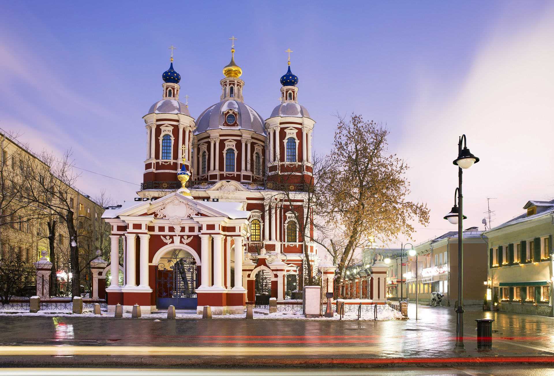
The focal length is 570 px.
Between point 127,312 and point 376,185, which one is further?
point 376,185

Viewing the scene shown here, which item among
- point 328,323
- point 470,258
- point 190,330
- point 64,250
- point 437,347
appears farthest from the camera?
point 64,250

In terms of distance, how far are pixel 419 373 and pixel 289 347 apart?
13.5 ft

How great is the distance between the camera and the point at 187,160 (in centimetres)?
5353

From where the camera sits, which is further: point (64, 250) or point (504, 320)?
point (64, 250)

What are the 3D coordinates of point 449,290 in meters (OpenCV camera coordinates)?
(16.08, 9.50, 52.81)

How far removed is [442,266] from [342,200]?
2433cm

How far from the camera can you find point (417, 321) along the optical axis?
27.1m

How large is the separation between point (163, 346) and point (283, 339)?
3.87 metres

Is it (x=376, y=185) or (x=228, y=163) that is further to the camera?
(x=228, y=163)

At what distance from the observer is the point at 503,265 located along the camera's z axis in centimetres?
4231

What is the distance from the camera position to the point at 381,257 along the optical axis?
39219 millimetres

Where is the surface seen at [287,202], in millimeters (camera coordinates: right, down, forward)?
(929, 1282, 51500)

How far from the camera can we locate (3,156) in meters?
47.6

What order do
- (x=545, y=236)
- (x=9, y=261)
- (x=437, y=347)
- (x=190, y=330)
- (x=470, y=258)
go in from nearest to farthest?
(x=437, y=347), (x=190, y=330), (x=545, y=236), (x=9, y=261), (x=470, y=258)

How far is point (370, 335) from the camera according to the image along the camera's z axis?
18.7 m

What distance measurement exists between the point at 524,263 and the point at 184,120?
3114 centimetres

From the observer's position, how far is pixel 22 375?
10.5 m

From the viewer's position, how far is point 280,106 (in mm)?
53969

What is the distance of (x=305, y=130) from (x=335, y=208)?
18.1 metres

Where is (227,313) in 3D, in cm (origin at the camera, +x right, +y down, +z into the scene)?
(-269, 677, 3072)

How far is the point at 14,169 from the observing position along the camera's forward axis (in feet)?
158

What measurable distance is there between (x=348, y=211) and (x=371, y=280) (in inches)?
188
